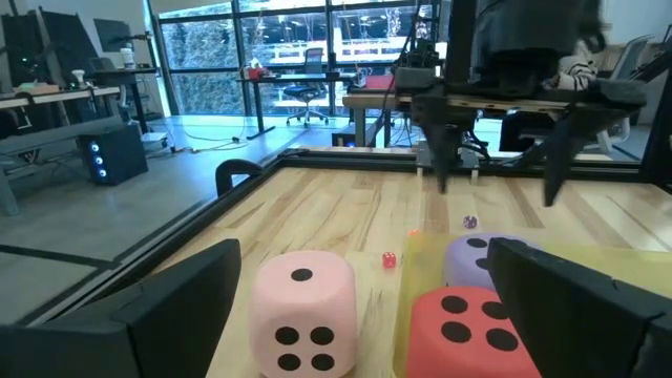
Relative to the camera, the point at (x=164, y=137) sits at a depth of 449.5 centimetres.
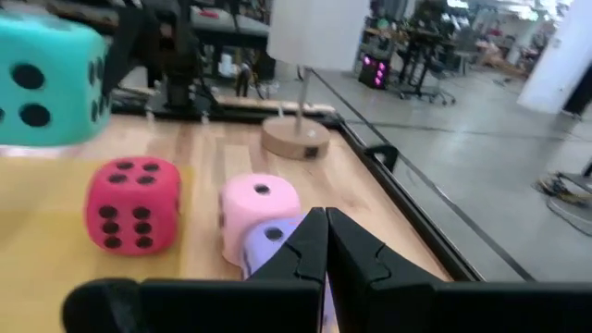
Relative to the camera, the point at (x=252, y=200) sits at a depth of 30.4 centimetres.
